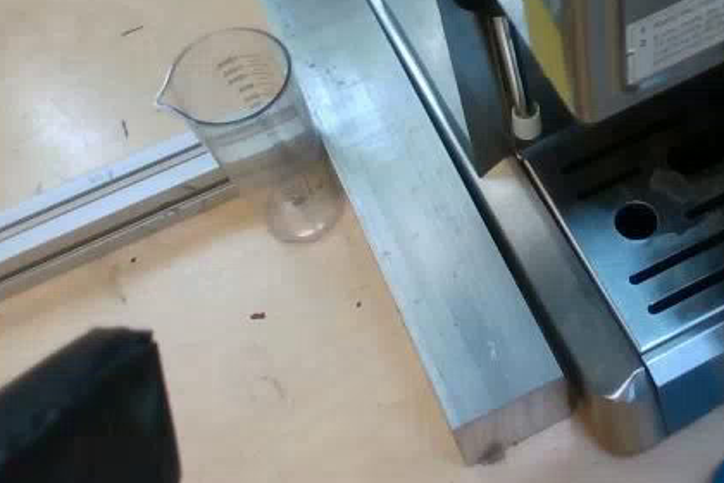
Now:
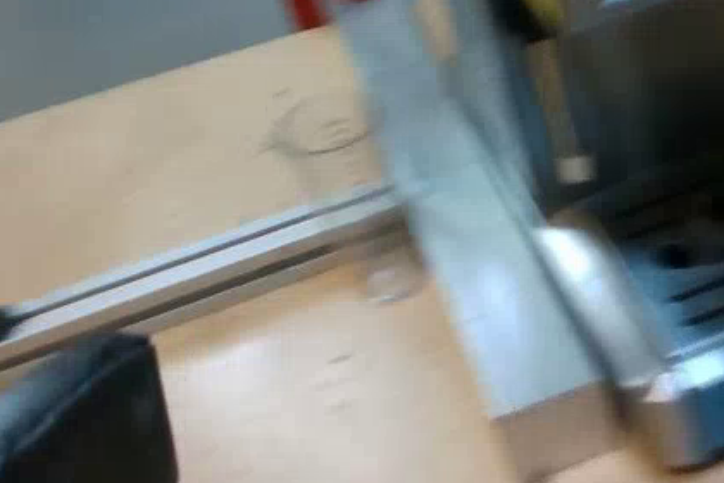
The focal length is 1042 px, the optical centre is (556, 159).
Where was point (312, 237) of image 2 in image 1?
[211, 172]
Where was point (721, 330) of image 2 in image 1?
[692, 317]
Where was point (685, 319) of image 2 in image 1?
[651, 305]
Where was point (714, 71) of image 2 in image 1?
hidden
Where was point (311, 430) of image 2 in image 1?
[243, 404]
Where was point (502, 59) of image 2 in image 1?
[449, 25]
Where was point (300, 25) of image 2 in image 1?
out of view
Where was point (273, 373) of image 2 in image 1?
[188, 333]
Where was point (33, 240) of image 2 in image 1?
out of view
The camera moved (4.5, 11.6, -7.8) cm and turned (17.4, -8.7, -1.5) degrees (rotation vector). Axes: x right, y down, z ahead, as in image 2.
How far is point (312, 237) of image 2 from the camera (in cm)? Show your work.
Same point in image 1: (211, 172)
Lens distortion: small
With the camera's turn undone = (211, 172) rotated by (-17.4, 8.7, 1.5) degrees = (364, 486)
Parallax in y = 486 - 237 = 249 px
Pixels from centre = 486 - 159 = 327 px
Depth = (focal length * move down - pixels from centre * move ahead) / parallax = (1042 * 11.6 - 327 * (-7.8)) / 249 = (12087.2 - (-2550.6)) / 249 = 14637.8 / 249 = 58.8 cm
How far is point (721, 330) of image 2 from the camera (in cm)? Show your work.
Same point in image 1: (692, 317)
Lens distortion: small
With the camera's turn undone = (692, 317) rotated by (-17.4, 8.7, 1.5) degrees = (872, 687)
Parallax in y = 687 - 330 = 357 px
Pixels from centre = 687 - 159 = 528 px
Depth = (focal length * move down - pixels from centre * move ahead) / parallax = (1042 * 11.6 - 528 * (-7.8)) / 357 = (12087.2 - (-4118.4)) / 357 = 16205.6 / 357 = 45.4 cm
